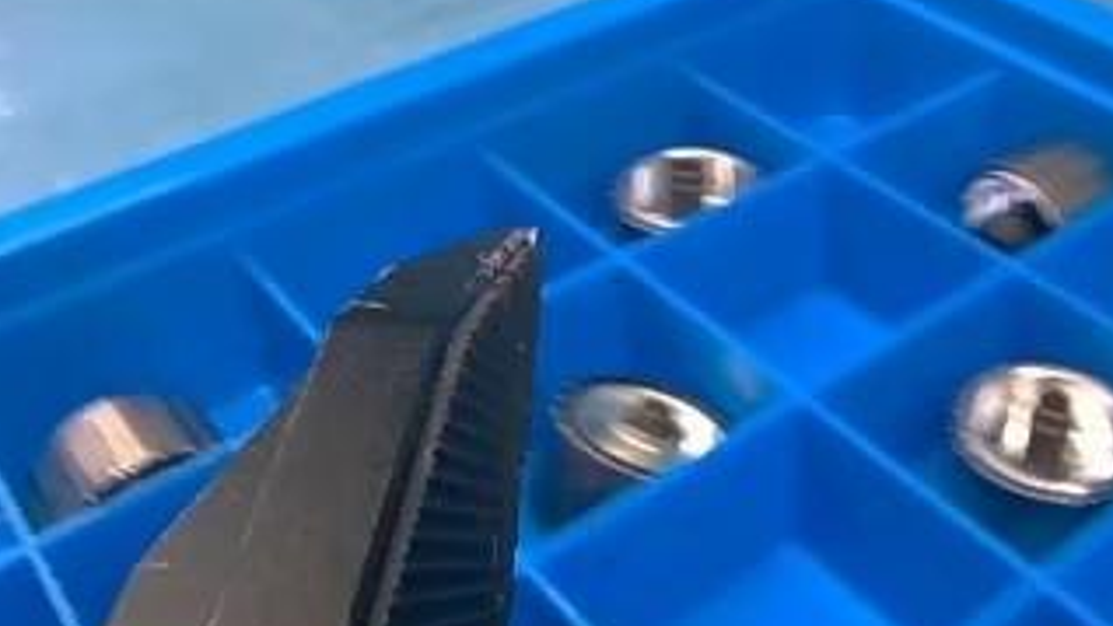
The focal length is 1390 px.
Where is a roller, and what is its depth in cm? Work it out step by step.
Position in the image: (1044, 428)
Edges: (1048, 365), (1048, 505)
Apparent size = 505 - 365 = 140 px
Physical size ≈ 2.6 cm
Distance from the camera = focal length * physical size / apparent size = 1390 * 2.6 / 140 = 25.8 cm
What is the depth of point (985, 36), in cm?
32.4
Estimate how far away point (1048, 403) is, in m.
0.249
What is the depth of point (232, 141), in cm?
26.7
